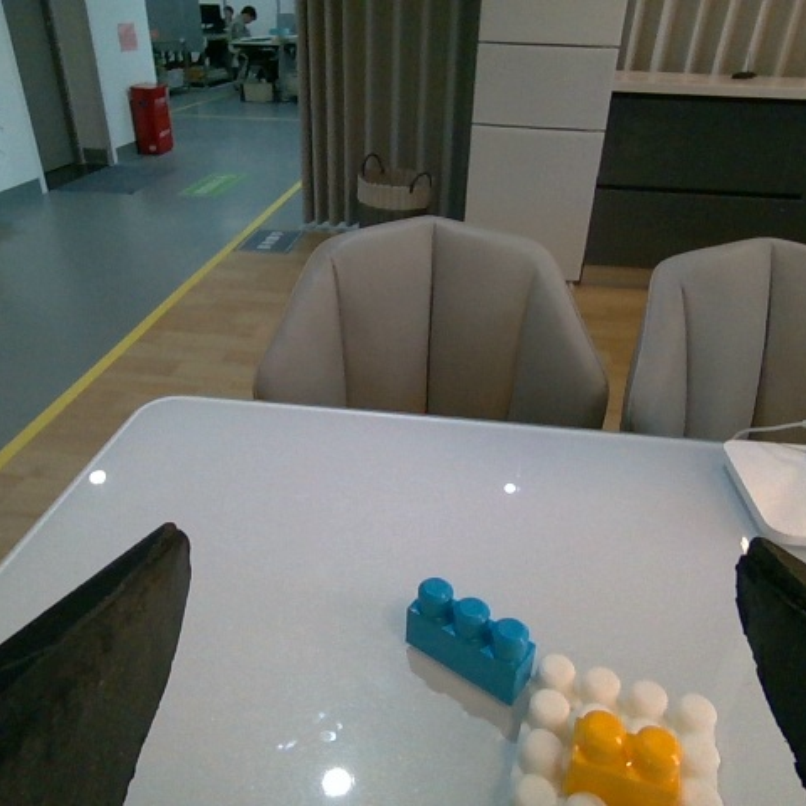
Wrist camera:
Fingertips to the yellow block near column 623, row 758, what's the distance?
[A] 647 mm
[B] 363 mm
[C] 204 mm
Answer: [B] 363 mm
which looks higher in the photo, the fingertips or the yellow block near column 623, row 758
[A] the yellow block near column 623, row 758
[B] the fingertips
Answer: [B] the fingertips
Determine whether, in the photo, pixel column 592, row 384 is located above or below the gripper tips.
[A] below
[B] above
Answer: [B] above
